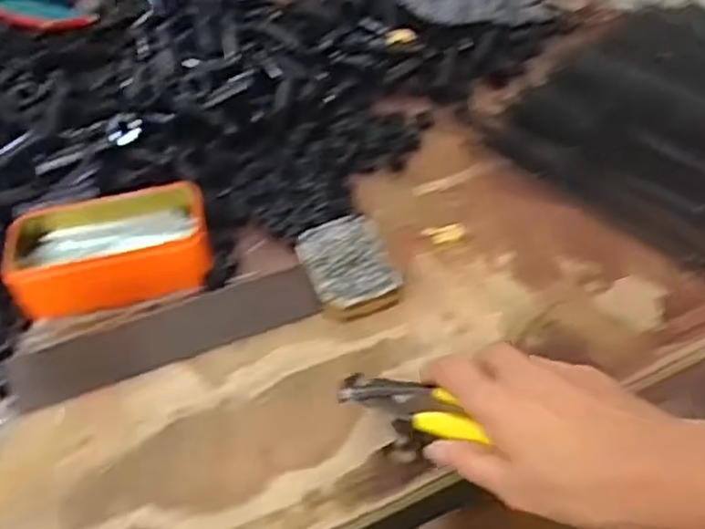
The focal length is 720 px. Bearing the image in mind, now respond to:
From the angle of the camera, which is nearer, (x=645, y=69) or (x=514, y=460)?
(x=514, y=460)

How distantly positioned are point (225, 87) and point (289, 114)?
0.063 meters

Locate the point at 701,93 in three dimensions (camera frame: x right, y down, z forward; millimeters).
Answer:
(283, -138, 580)

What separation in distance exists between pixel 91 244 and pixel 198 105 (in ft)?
0.528

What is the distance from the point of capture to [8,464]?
45.5 centimetres

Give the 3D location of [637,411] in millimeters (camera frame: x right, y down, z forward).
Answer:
(131, 67, 328)

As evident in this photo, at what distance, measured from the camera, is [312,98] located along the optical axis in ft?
2.213

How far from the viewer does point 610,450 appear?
320 mm

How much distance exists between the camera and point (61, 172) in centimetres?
57.8

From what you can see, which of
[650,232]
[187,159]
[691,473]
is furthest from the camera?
[187,159]

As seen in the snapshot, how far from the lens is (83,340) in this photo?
49.6 centimetres

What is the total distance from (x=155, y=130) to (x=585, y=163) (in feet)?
1.188

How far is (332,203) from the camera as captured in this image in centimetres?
58.6

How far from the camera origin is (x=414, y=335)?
505mm

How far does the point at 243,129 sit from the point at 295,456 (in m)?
0.316

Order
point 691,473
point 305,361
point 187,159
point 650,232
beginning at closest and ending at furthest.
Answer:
1. point 691,473
2. point 305,361
3. point 650,232
4. point 187,159

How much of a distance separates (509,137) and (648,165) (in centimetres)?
12.3

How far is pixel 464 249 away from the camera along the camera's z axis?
554mm

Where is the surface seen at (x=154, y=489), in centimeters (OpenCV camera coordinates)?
(-12.1, 13.7, 43.9)

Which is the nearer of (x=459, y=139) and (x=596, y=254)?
(x=596, y=254)

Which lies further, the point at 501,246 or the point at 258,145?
the point at 258,145

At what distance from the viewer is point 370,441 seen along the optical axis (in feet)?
1.456

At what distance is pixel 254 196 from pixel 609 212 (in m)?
0.287
